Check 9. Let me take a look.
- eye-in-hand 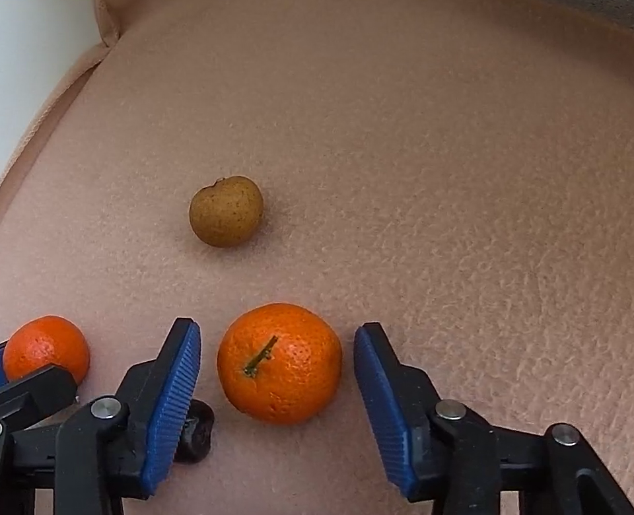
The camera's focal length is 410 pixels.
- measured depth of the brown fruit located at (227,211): 13.5 cm
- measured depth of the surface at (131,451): 6.7 cm
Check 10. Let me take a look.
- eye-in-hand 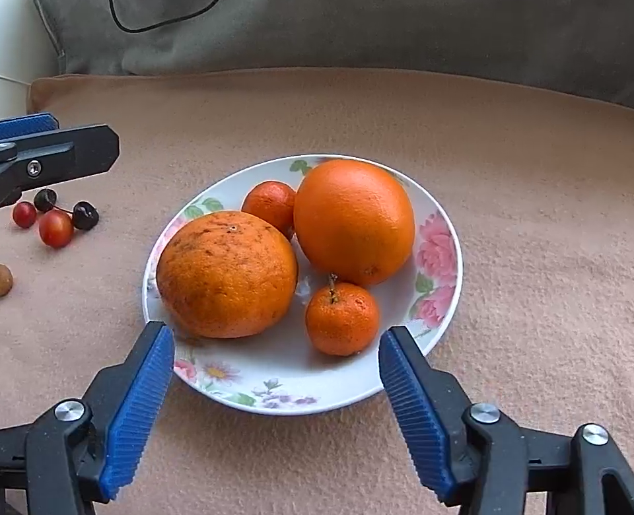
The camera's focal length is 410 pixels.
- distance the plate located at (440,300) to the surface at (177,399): 14.8 cm
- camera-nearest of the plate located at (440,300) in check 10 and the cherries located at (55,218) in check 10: the plate
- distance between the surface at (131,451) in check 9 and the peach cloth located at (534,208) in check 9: 13.0 cm
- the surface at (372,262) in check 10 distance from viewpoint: 20.1 cm
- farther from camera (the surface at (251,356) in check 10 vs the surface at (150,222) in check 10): the surface at (150,222) in check 10
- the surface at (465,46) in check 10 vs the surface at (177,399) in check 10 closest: the surface at (177,399) in check 10
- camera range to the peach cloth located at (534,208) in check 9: 11.9 cm
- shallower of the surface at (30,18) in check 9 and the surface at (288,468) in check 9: the surface at (288,468) in check 9
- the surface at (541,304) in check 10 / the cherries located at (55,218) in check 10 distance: 36.2 cm
